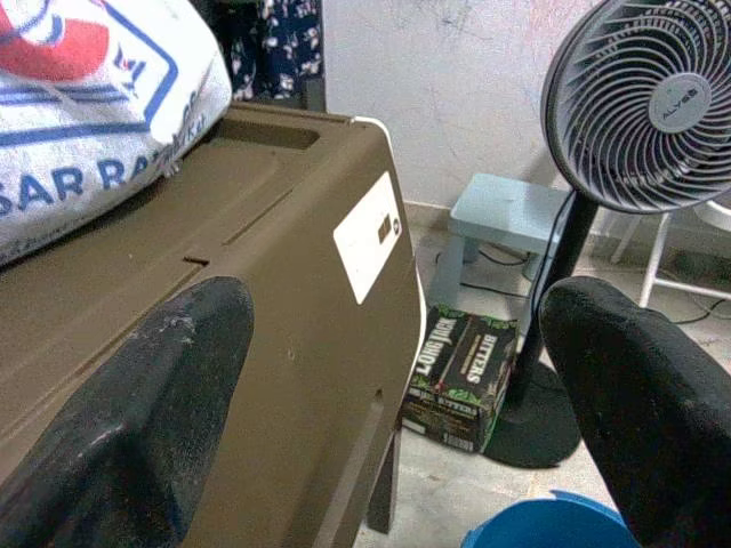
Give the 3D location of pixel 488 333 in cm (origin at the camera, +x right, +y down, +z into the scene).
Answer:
(23.9, 11.4, 93.0)

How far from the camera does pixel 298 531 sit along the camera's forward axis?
226mm

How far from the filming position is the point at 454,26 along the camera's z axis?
46.71 inches

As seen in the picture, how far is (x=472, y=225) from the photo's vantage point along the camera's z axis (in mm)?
1056

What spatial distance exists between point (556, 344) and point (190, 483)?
0.243ft

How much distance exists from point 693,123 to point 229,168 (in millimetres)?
505

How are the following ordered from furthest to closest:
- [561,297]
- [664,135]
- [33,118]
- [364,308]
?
[664,135]
[364,308]
[33,118]
[561,297]

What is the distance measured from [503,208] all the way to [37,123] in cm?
102.3

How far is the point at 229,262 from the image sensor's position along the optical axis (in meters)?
0.191

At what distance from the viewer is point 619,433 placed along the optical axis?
0.074m

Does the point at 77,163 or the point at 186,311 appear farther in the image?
the point at 77,163

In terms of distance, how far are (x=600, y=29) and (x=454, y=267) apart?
696mm

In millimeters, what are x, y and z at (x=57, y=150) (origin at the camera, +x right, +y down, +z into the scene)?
(-136, -56, 199)

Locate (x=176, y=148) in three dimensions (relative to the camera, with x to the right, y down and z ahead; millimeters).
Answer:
(-117, -78, 279)

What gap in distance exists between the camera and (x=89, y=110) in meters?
0.204

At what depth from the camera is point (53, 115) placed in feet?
0.634

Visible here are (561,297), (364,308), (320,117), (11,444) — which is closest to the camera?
(561,297)

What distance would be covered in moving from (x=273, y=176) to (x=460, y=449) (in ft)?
2.547

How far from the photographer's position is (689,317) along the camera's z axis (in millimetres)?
1223

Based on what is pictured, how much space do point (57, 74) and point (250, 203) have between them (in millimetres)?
95

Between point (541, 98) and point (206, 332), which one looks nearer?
point (206, 332)

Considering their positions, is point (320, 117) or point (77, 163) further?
point (320, 117)

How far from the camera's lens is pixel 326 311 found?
24.4 cm
